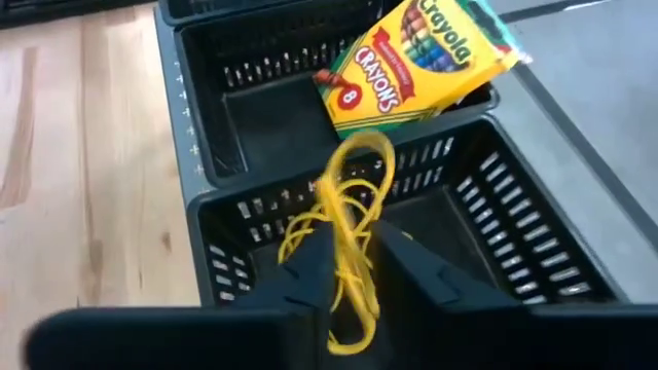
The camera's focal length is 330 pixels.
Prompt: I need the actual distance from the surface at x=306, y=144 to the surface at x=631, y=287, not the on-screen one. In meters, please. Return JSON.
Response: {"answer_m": 1.450}

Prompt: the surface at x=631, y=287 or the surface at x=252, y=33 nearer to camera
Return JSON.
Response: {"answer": "surface at x=252, y=33"}

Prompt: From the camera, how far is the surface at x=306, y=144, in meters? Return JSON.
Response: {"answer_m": 0.226}

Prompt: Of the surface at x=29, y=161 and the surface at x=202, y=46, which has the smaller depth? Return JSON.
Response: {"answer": "surface at x=202, y=46"}

